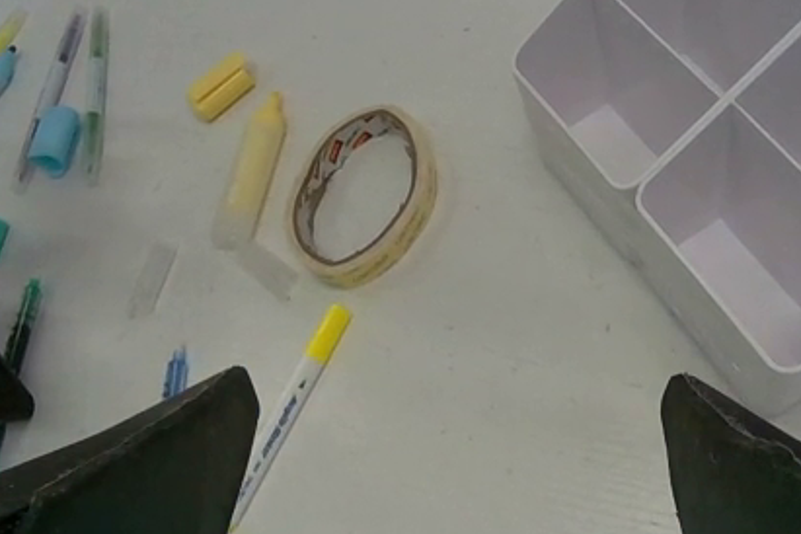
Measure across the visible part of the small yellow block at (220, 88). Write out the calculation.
True size ≈ 4.2 cm
Edge pixels: (193, 110), (246, 67)
Apparent size = √((246 - 193)² + (110 - 67)²) = 68 px
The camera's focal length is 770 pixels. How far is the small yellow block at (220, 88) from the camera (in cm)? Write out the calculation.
Distance from the camera = focal length × true size / apparent size = 770 × 4.2 / 68 = 47.6 cm
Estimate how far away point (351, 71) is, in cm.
46.4
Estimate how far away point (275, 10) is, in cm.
50.1
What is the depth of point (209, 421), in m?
0.13
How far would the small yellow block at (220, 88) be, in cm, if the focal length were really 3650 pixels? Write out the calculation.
Distance from the camera = focal length × true size / apparent size = 3650 × 4.2 / 68 = 225.4 cm
